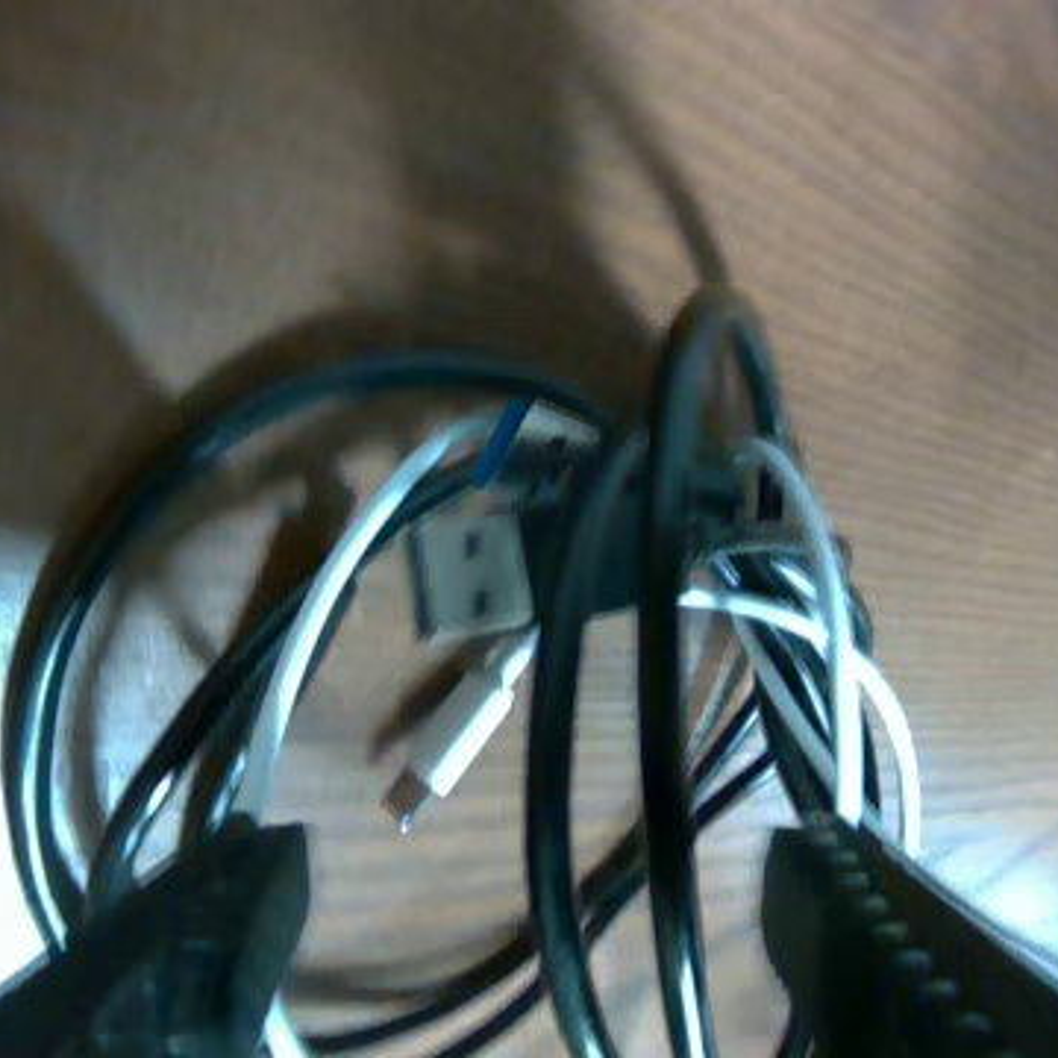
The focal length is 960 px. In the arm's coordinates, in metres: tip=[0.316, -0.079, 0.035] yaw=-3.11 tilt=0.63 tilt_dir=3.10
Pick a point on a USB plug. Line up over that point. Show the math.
USB plug: pixel (468, 568)
Spot straight below the gripper: (327, 646)
Offset right in the image ≈ 0.019 m
Offset up in the image ≈ 0.008 m
Image right, in the arm's axes = (cos(yaw), sin(yaw)) = (cos(-3.11), sin(-3.11)) = (-1.000, -0.032)
Image up, in the arm's axes = (-sin(yaw), cos(yaw)) = (0.032, -1.000)
Move = offset right × image right + offset up × image up = 0.019 × (-1.000, -0.032) + 0.008 × (0.032, -1.000) = (-0.019, -0.009) m
Target = tip + move = (0.316, -0.079) + (-0.019, -0.009) = (0.297, -0.088) m
Distance to move = √((-0.019)² + (-0.009)²) = 0.021 m
Lined up before moving (within 0.02 m)? 0.021 ≥ 0.02, so no
